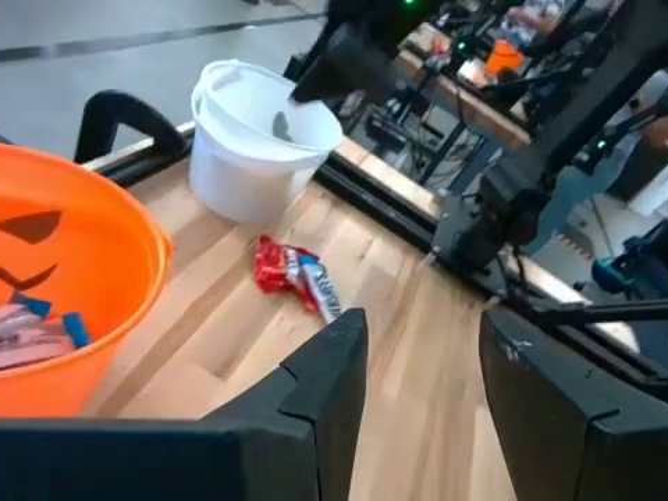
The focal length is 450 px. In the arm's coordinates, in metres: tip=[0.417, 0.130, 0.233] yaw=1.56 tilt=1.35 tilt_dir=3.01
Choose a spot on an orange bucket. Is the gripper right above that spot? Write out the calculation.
Orange bucket: pixel (48, 235)
Going straight down, the gripper lands: below the picture
Gap right in the picture ~ -0.162 m
Gap up in the picture ~ 0.156 m
Picture right, in the arm's axes = (cos(yaw), sin(yaw)) = (cos(1.56), sin(1.56)) = (0.011, 1.000)
Picture up, in the arm's axes = (-sin(yaw), cos(yaw)) = (-1.000, 0.011)
Move = gap right * picture right + gap up * picture up = -0.162 * (0.011, 1.000) + 0.156 * (-1.000, 0.011) = (-0.158, -0.160) m
New position = tip + move = (0.417, 0.130) + (-0.158, -0.160) = (0.259, -0.030) m
Length of the move = sqrt((-0.158)**2 + (-0.160)**2) = 0.225 m
Lined up (within 0.02 m)? 0.225 >= 0.02, so no
